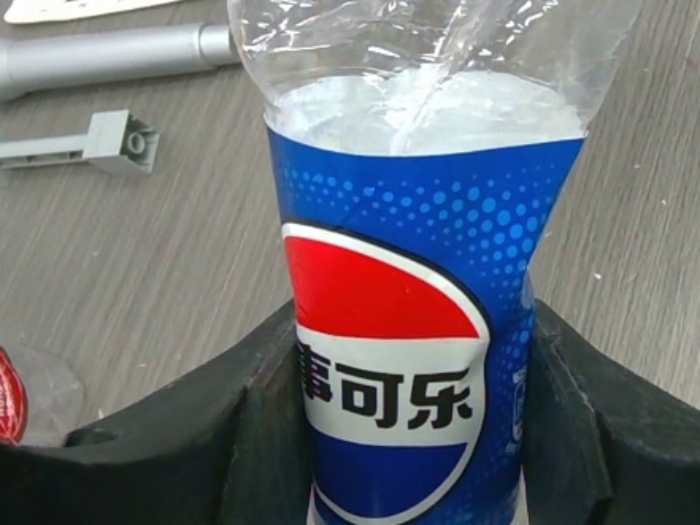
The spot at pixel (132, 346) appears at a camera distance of 429 mm.
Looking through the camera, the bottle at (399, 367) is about 102 mm away.
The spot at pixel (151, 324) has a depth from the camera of 429 mm.
